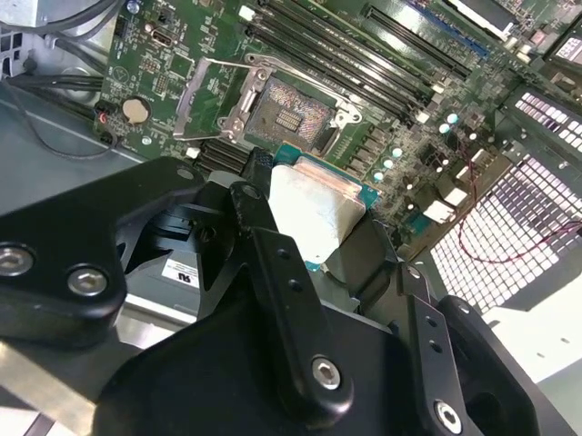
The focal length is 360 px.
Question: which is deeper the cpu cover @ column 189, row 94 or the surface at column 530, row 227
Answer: I think the cpu cover @ column 189, row 94.

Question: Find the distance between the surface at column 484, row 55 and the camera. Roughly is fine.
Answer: Somewhere near 26 cm.

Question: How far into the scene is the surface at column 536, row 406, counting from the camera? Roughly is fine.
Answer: It's about 8 cm away.

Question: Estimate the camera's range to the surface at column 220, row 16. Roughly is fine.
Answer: The surface at column 220, row 16 sits about 25 cm away.

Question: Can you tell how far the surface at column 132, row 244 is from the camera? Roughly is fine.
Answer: Its depth is about 9 cm.

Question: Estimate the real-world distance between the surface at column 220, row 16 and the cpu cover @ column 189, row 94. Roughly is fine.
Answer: Estimated: 6 cm.

